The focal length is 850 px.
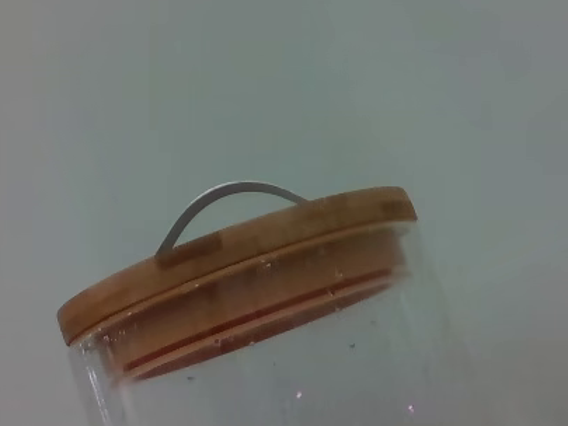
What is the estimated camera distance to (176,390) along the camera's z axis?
30.5 cm

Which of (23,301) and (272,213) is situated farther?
(23,301)

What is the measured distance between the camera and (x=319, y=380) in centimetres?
30.5

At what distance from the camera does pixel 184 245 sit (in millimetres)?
287

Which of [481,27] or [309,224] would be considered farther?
[481,27]

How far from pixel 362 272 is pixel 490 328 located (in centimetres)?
11.6

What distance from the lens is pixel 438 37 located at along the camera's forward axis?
0.40 meters

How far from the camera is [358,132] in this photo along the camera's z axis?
39.5cm

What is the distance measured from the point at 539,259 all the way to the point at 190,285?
0.19m

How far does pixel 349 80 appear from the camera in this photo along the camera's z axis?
1.299ft

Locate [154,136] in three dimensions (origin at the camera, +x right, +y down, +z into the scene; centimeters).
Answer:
(-5.9, -3.5, 39.2)

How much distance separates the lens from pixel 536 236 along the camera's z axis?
395 mm

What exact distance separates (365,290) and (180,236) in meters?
0.10

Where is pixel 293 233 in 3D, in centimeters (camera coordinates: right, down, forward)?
(0.3, 0.7, 28.7)

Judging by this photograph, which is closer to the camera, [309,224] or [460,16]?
[309,224]

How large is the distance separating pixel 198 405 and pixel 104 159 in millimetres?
138

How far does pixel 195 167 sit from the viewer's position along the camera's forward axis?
0.39m

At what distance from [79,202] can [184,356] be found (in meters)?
0.12

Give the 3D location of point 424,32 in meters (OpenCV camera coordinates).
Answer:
(0.066, -0.085, 0.398)

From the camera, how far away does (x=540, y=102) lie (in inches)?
15.65

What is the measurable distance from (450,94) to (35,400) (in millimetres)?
234
